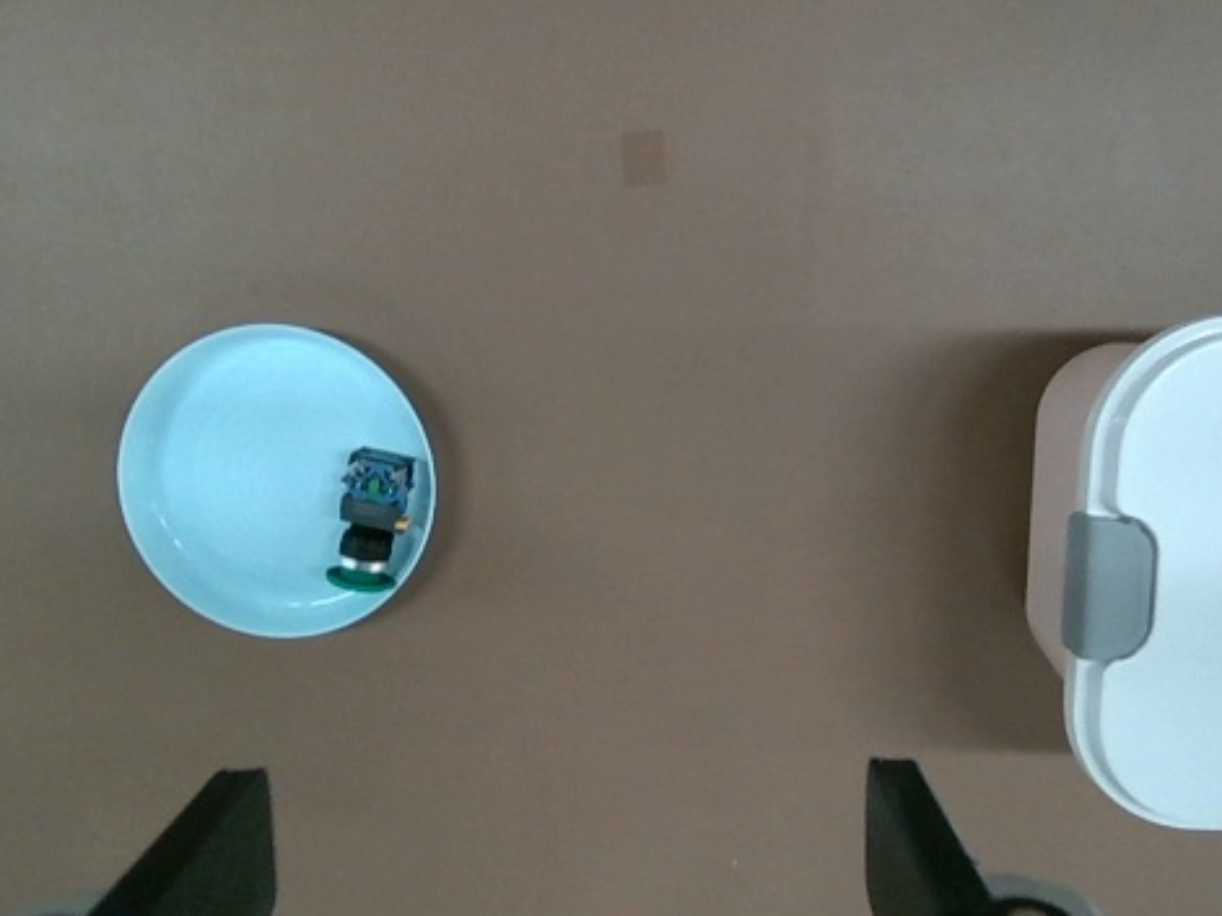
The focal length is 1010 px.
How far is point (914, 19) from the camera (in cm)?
55.4
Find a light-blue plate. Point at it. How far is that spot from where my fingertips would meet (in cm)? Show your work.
Where the fingertips would meet: at (575, 780), depth ≈ 16.4 cm
Light-blue plate: at (247, 426), depth ≈ 59.0 cm
Ahead = object depth - fingertip depth = 59.0 - 16.4 = 42.6 cm
Right of the fingertips ≈ -22.0 cm
Down from the fingertips ≈ -4.7 cm
Total distance = √(ahead² + right² + down²) = √(42.6² + (-22.0)² + (-4.7)²) = 48.2 cm
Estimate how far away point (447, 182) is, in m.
0.571
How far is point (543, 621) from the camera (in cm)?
60.6
